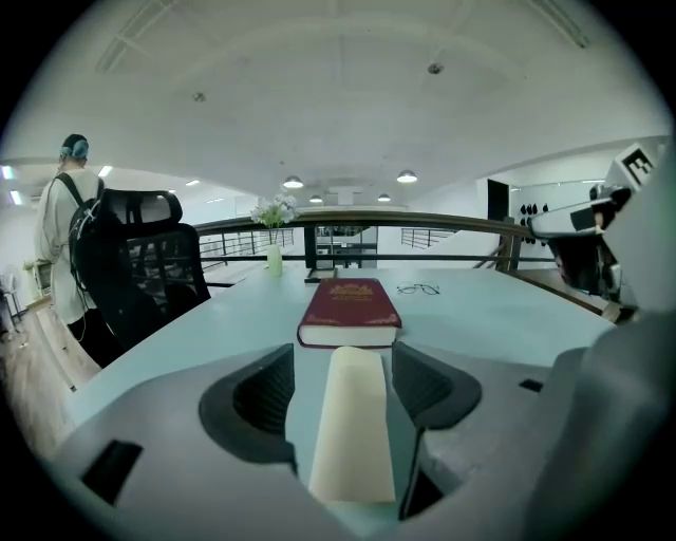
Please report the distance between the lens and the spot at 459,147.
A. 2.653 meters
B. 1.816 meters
A.

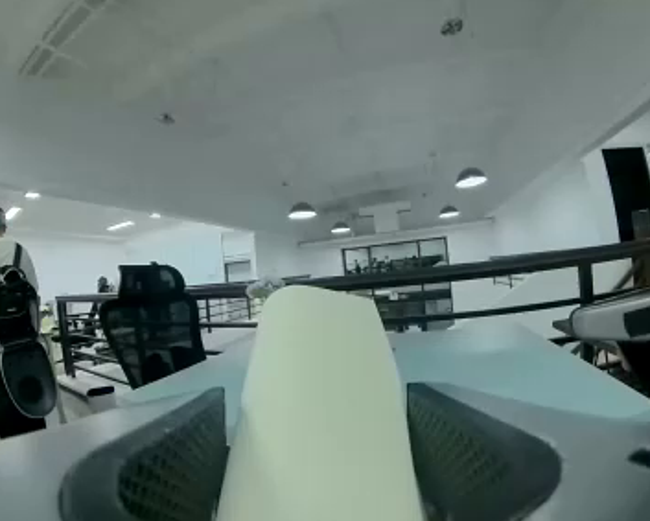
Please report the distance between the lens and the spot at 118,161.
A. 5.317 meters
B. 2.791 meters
B.

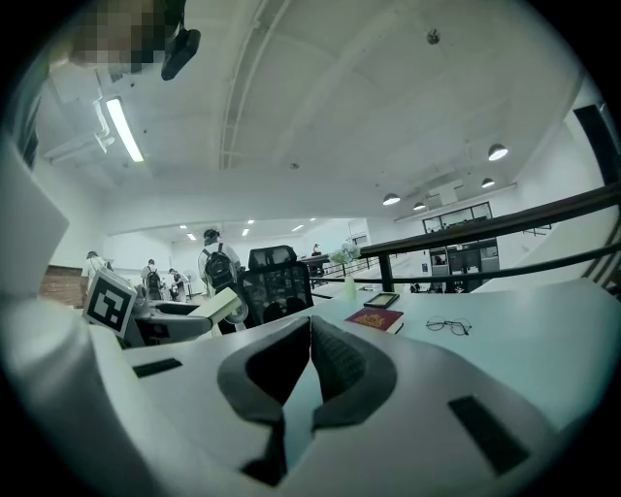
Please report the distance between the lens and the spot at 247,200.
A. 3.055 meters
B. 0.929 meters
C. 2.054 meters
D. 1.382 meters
A.

